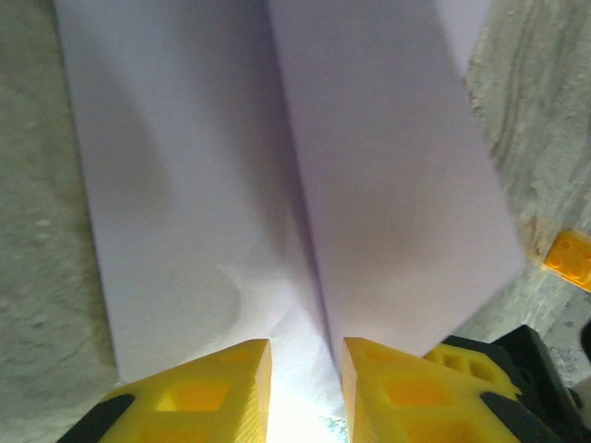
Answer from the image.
Need the closer of the surface at (512, 96) and the surface at (488, 42) to the camera.
1. the surface at (488, 42)
2. the surface at (512, 96)
Answer:
1.
Along the optical axis, what's the offset from the surface at (231, 392) to the surface at (282, 257)?
1. 2 centimetres
2. 6 centimetres
3. 1 centimetre
4. 3 centimetres
Answer:
4.
Estimate how far from the lens the surface at (405, 96) is.
1. 21 centimetres
2. 10 centimetres
Answer:
2.
